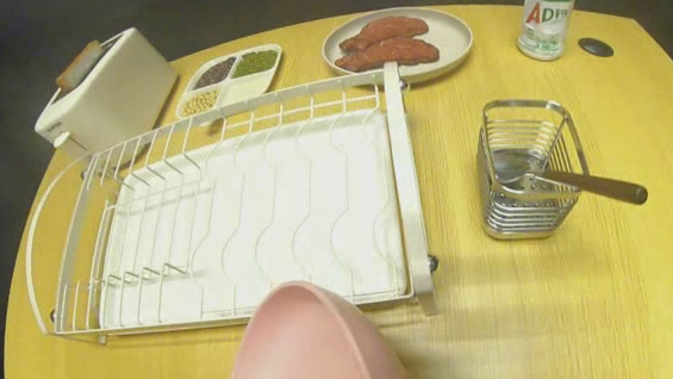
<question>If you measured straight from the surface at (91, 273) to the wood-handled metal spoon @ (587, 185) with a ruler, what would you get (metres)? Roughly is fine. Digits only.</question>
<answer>0.55</answer>
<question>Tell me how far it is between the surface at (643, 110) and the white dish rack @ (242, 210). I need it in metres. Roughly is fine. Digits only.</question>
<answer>0.50</answer>
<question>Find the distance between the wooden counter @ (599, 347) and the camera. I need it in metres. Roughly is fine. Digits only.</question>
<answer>0.24</answer>
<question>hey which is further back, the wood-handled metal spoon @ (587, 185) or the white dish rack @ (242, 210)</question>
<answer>white dish rack</answer>
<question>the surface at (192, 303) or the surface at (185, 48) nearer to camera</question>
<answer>surface at (192, 303)</answer>
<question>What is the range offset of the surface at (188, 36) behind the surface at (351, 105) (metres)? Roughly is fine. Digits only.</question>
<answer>0.21</answer>
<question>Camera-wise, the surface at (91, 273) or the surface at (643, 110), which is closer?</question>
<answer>surface at (643, 110)</answer>
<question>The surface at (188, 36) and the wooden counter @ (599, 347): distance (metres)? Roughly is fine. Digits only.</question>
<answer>0.85</answer>
